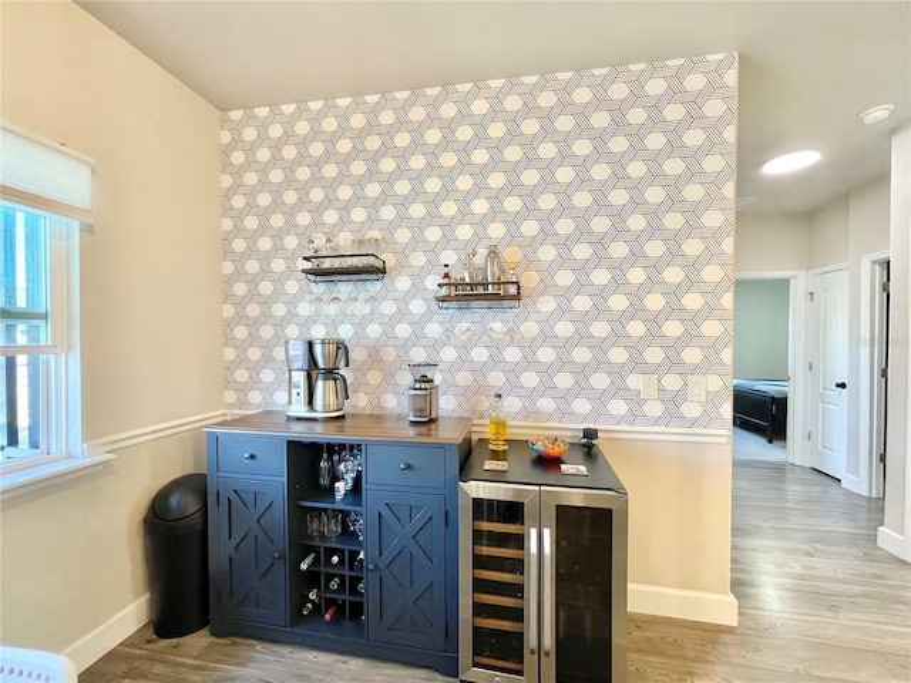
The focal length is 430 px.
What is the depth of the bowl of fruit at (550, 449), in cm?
201.3
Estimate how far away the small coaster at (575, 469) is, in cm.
183.3
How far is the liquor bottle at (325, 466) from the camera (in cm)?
220.3
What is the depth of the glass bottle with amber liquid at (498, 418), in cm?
219.5
